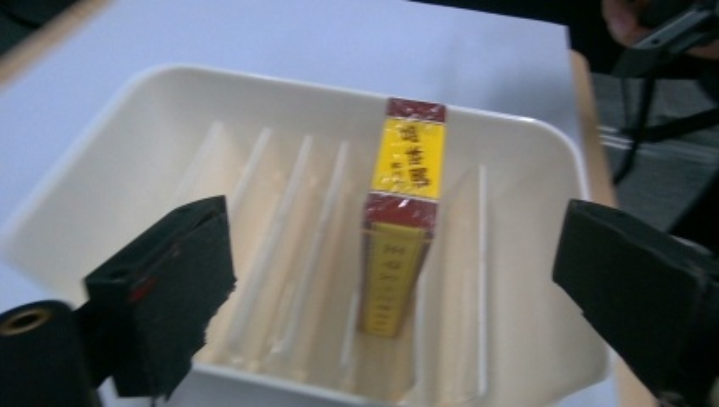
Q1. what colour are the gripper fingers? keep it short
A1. black

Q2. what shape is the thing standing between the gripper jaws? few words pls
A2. tall rectangular box

Q3. What's the depth of the box near <406, 229> in this frame?
A3. Around 11.4 cm.

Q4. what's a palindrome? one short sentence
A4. It's a word or phrase that reads the same forwards and backwards.

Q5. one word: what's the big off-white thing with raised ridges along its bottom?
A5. tray

